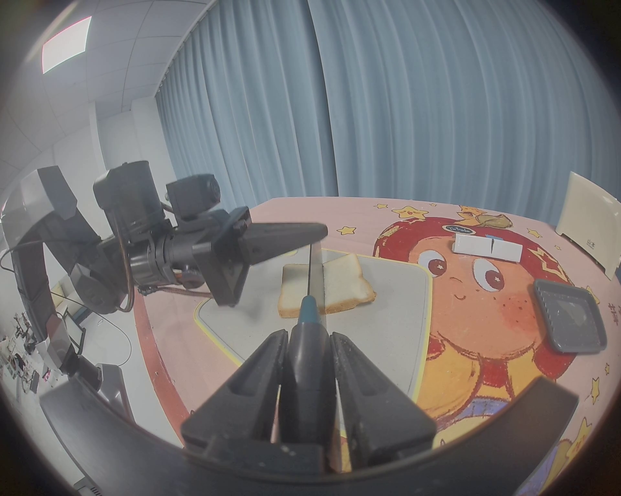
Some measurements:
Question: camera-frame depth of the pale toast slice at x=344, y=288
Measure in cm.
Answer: 17.4

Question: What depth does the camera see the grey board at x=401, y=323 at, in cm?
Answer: 13.6

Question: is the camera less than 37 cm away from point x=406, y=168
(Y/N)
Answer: N.

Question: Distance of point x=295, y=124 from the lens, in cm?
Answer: 93.1

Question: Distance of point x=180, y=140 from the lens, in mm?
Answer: 1803

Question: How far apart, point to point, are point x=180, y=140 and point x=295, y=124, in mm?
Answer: 2143

